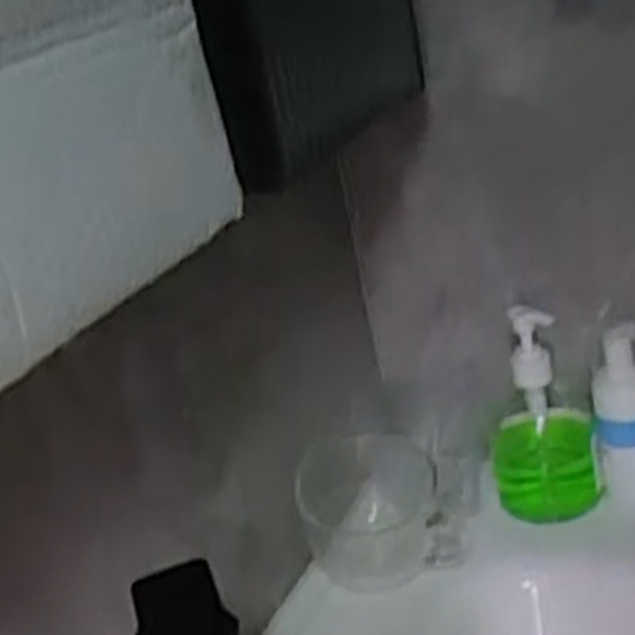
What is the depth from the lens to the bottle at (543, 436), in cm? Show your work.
Edges: (518, 305), (555, 522)
Physical span across the line of sight ≈ 17.2 cm
Span in the image = √((555 − 518)² + (522 − 305)²) = 220 px
Focal length ≈ 1130 px
Depth = focal length × physical span ÷ span in the image = 1130 × 17.2 ÷ 220 = 88.3 cm
